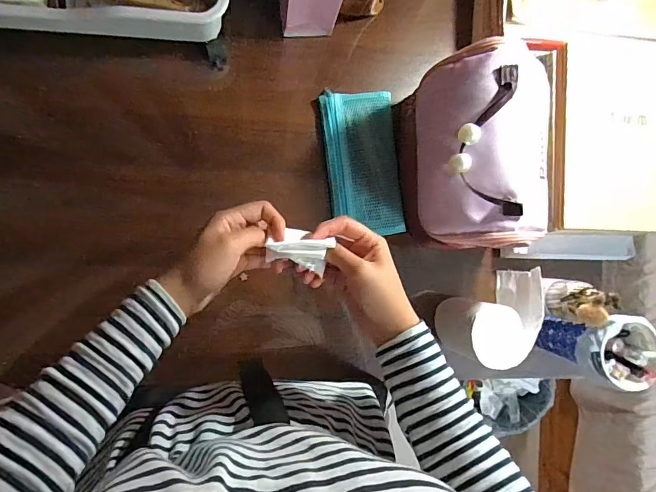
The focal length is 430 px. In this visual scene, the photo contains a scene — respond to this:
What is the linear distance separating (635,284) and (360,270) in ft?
3.40

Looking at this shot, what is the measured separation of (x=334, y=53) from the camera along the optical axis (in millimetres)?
713

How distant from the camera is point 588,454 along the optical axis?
1239mm

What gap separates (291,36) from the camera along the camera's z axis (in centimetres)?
63.2

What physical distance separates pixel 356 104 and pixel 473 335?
36.2 centimetres

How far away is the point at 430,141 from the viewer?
1.743ft

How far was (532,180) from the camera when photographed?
508 mm

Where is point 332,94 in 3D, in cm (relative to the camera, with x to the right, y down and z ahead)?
(0.6, -22.0, 62.8)

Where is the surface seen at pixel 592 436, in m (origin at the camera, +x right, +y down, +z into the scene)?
(0.751, 0.543, 1.229)

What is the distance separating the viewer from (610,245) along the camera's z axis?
0.68m

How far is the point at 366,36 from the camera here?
793 millimetres

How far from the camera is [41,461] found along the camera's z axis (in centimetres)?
29.3

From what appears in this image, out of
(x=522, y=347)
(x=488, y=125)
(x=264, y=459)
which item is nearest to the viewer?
(x=264, y=459)

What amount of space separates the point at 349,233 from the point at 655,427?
1.13 meters

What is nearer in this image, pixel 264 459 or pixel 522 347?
pixel 264 459

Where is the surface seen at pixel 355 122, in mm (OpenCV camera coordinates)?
(40, -180, 630)

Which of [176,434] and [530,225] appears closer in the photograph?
[176,434]

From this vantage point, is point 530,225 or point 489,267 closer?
point 530,225

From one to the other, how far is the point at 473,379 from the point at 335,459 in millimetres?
1073

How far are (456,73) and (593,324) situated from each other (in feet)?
1.16

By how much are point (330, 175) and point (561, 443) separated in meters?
1.30

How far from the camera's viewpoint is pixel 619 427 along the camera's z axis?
1.14m

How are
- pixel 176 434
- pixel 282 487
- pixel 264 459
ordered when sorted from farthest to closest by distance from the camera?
pixel 176 434
pixel 264 459
pixel 282 487
